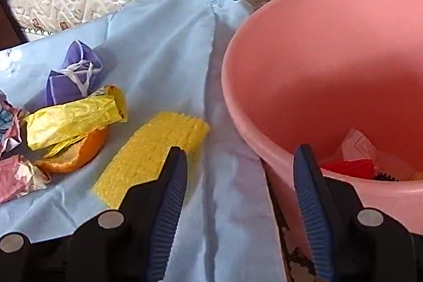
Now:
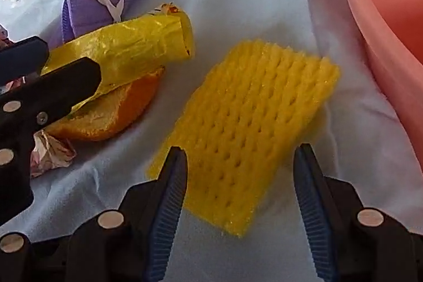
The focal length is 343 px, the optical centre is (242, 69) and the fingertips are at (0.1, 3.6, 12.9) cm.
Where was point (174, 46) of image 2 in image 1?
[113, 115]
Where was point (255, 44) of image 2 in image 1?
[166, 112]
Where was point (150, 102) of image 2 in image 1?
[100, 148]
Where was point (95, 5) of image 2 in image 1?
[69, 82]
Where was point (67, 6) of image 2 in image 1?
[50, 82]
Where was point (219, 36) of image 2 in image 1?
[149, 108]
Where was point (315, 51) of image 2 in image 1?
[202, 116]
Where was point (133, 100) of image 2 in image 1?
[89, 146]
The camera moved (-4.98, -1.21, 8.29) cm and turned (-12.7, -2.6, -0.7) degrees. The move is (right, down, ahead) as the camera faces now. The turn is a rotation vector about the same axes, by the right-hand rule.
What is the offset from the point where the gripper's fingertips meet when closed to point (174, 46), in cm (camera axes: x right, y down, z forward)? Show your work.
Same point in image 1: (113, 115)
Lens distortion: too large to triangulate
Depth by eye ≈ 14.8 cm
Right of the camera = (x - centre x) × depth / focal length = (174 - 242) × 14.8 / 343 = -2.9 cm
Down from the camera = (y - centre y) × depth / focal length = (46 - 69) × 14.8 / 343 = -1.0 cm
Offset = (right, down, depth) - fingertips = (-2.9, -1.0, 14.8) - (0.1, 3.6, 12.9) = (-3.0, -4.6, 1.9) cm
If I closed now, would that point be between the fingertips? no
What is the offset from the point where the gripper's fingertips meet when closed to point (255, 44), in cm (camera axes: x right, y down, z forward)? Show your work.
Same point in image 1: (166, 112)
Lens distortion: small
Corrected for the turn = (166, 112) rotated by (12.7, 2.6, 0.7) degrees = (182, 35)
Disparity in x = 182 - 255 = -73 px
Pixels from centre = 182 - 242 = -60 px
Depth = (focal length × move right - pixels from centre × move ahead) / disparity = (343 × (-4.98) - (-60) × 8.29) / (-73) = (-1708.14 - (-497.4)) / (-73) = -1210.74 / (-73) = 16.6 cm
Right of the camera = (x - centre x) × depth / focal length = (255 - 242) × 16.6 / 343 = 0.6 cm
Down from the camera = (y - centre y) × depth / focal length = (44 - 69) × 16.6 / 343 = -1.2 cm
Offset = (right, down, depth) - fingertips = (0.6, -1.2, 16.6) - (0.1, 3.6, 12.9) = (0.5, -4.8, 3.7) cm
If I closed now, would that point be between the fingertips? no
